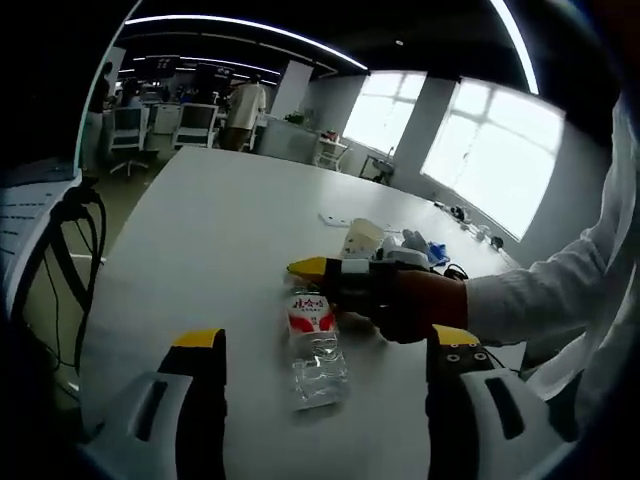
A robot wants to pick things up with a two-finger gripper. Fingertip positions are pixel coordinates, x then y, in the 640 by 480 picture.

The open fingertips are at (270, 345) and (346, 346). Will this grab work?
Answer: Yes

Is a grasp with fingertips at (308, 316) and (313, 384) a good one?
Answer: No

